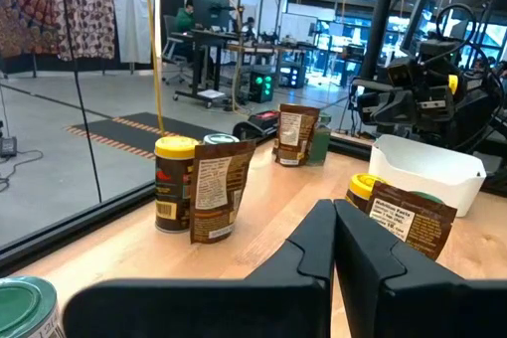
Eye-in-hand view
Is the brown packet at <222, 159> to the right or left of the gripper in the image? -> Left
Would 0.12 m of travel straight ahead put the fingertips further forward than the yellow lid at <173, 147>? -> No
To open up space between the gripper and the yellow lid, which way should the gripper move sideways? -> Right
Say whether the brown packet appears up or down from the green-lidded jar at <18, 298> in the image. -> Up
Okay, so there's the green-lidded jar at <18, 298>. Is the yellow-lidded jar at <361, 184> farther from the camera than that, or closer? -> Farther
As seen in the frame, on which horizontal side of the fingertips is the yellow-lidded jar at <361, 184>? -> Right
